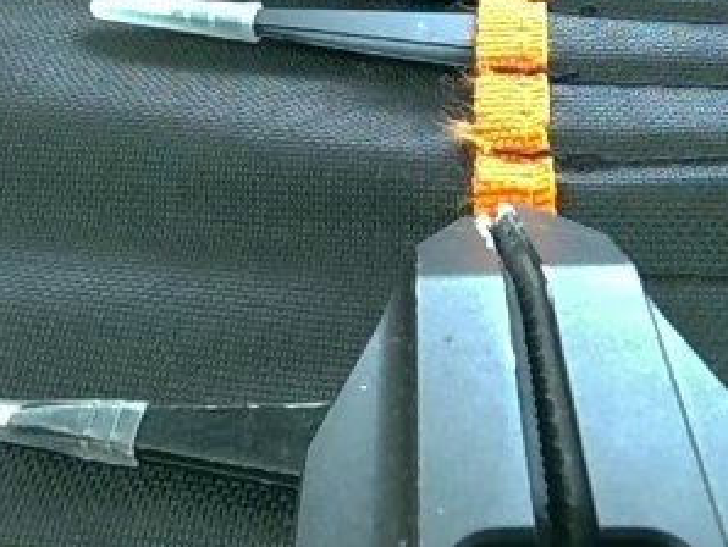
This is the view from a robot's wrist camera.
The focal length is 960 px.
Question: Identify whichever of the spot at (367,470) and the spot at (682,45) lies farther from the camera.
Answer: the spot at (682,45)

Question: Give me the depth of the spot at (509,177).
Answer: 11.9 cm

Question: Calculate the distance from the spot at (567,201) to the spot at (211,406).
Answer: 4.9 cm

